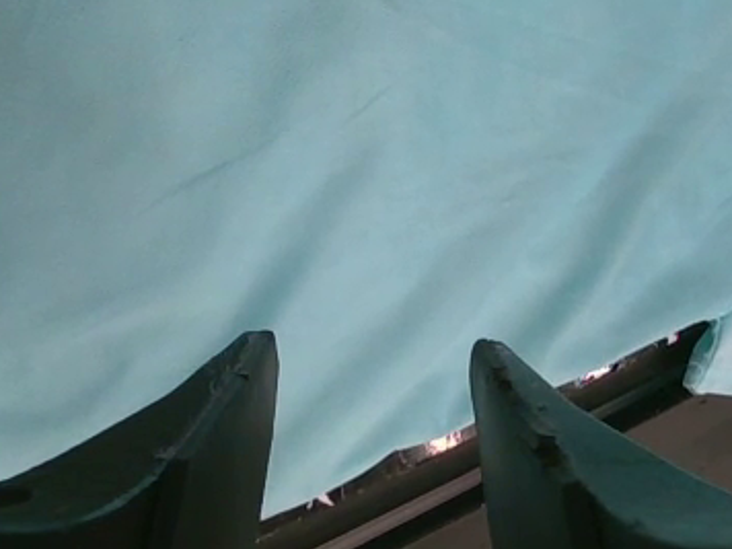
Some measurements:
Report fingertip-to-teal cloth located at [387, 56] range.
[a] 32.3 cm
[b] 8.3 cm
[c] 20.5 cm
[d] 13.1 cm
[d]
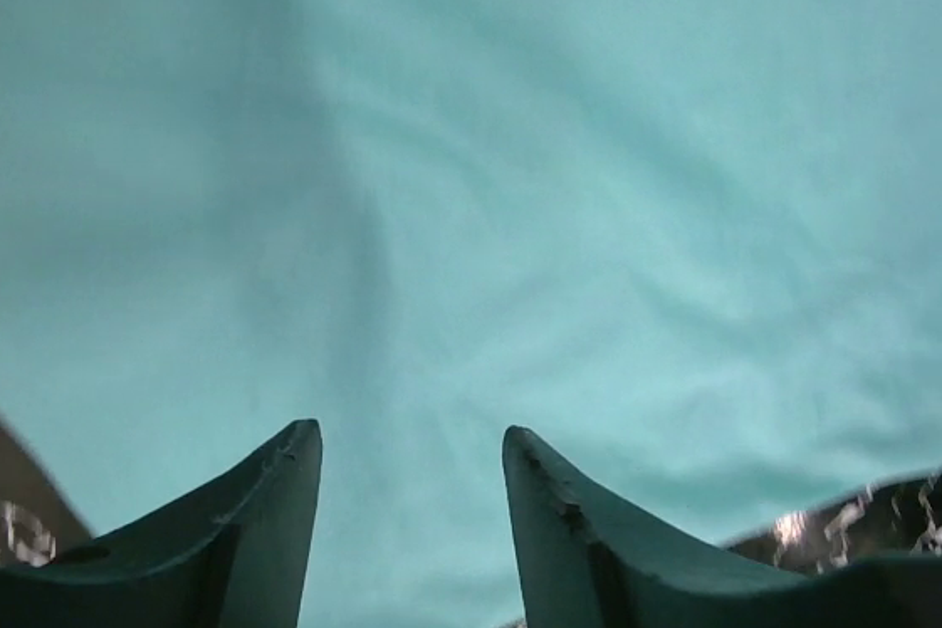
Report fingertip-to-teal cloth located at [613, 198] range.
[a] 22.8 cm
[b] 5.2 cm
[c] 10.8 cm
[c]
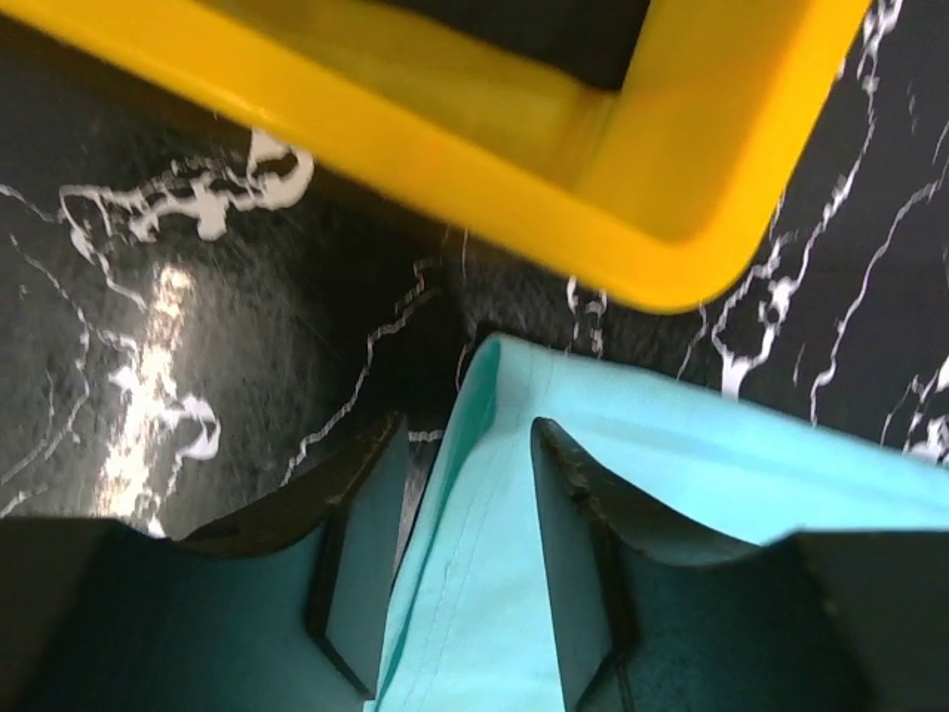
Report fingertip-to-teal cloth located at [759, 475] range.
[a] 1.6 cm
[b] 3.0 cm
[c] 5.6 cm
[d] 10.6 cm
[d]
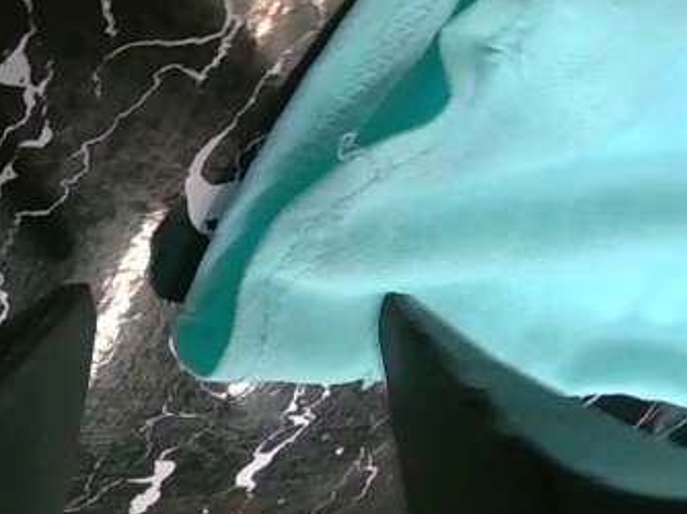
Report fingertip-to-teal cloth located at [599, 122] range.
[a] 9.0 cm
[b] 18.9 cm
[a]
